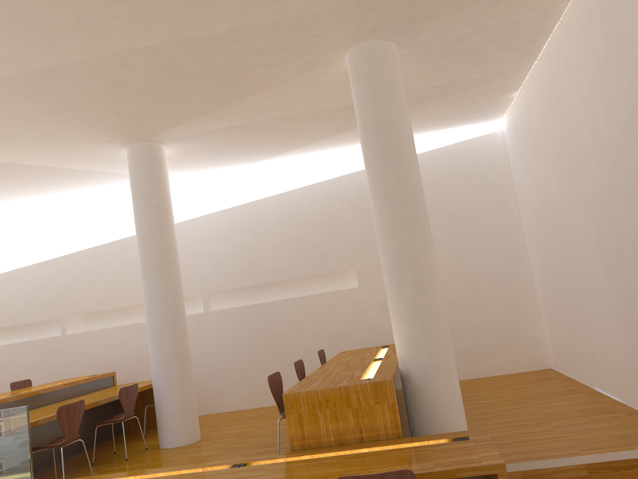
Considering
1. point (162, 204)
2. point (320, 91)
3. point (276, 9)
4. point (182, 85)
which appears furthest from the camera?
point (162, 204)

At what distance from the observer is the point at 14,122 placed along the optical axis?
5.24 meters

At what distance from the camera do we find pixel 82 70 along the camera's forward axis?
4366 millimetres

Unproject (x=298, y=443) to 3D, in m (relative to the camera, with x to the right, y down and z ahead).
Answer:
(-0.14, 1.37, 3.71)

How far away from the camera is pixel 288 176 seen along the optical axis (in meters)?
7.86

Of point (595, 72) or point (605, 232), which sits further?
point (605, 232)

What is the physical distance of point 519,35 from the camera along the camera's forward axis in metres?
4.66

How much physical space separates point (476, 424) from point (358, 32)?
331 cm

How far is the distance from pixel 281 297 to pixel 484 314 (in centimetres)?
275

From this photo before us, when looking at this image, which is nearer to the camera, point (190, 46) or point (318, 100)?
point (190, 46)

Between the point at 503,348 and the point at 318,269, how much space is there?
8.53 ft

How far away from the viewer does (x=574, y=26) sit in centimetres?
419

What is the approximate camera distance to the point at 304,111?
19.2 feet

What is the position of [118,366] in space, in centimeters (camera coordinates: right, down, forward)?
(-286, 180, 785)

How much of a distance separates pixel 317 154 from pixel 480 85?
246 cm

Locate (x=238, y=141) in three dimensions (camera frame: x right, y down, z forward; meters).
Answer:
(-0.95, -1.15, 6.50)

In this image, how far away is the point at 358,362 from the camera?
5112mm

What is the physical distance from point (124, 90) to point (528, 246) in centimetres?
510

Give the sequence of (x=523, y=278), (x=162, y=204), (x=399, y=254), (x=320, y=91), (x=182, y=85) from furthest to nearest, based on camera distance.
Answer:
(x=523, y=278) > (x=162, y=204) > (x=320, y=91) > (x=182, y=85) > (x=399, y=254)

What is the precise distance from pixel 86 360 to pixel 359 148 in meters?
4.92

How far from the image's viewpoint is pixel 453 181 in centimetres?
735

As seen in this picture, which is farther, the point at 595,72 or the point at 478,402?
the point at 478,402

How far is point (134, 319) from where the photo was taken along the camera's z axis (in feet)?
26.6
